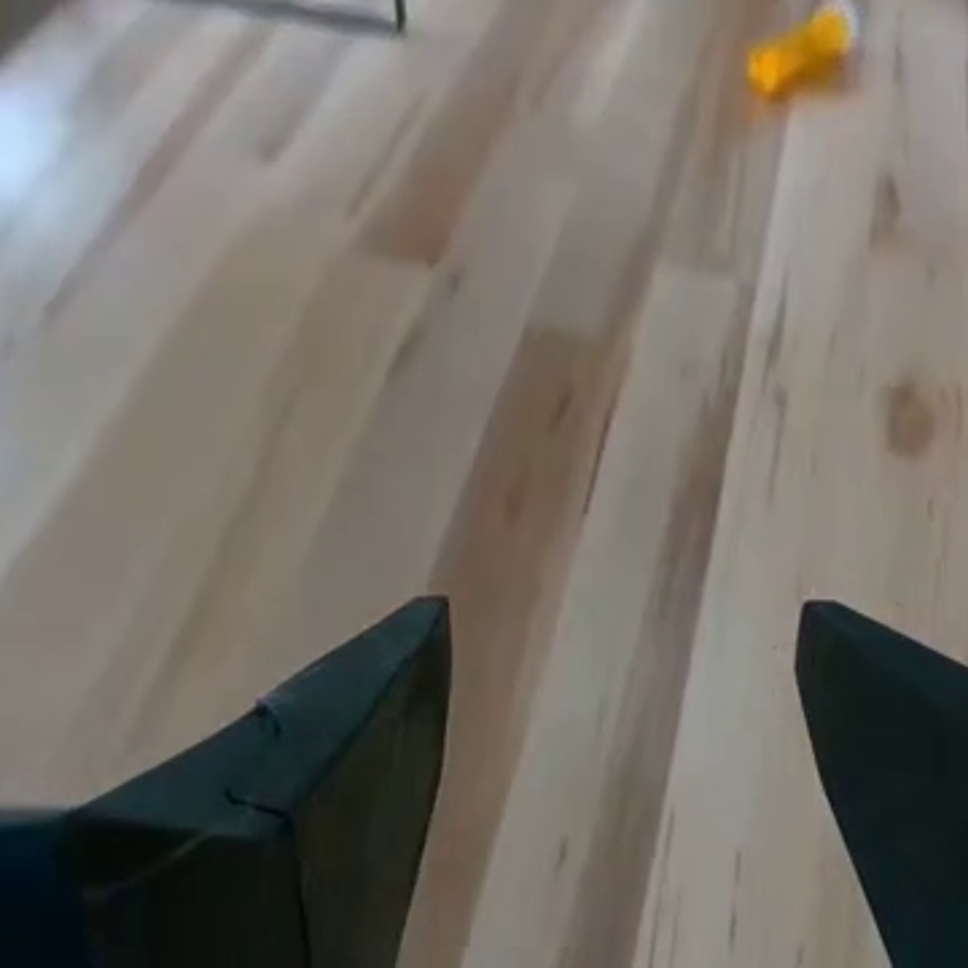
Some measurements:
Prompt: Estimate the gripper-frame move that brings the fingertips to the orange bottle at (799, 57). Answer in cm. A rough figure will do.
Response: 11 to the right, 11 up and 39 forward

